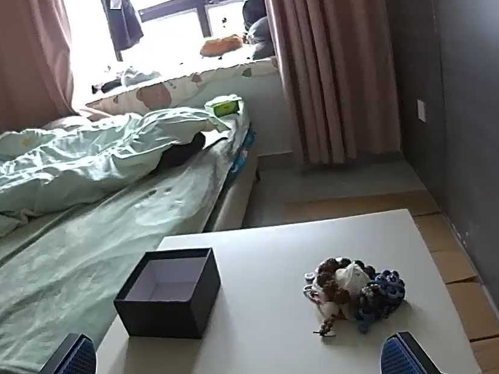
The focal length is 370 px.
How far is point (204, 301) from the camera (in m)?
0.454
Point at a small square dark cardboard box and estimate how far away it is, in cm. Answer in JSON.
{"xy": [176, 275], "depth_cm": 51.9}
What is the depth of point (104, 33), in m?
2.635
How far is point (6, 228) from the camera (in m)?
0.951
